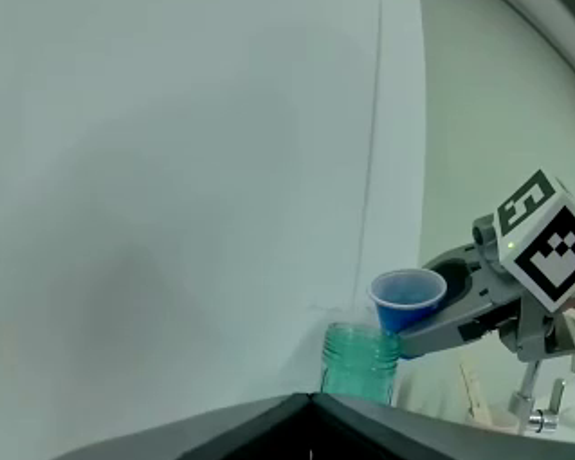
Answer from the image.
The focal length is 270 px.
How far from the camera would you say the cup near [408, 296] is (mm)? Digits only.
260
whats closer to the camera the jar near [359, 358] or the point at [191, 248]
jar near [359, 358]
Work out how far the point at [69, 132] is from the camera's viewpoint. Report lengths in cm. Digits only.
28.1
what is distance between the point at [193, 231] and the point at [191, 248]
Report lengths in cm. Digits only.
1.8
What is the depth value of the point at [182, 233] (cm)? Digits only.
29.6
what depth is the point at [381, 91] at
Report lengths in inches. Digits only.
15.2
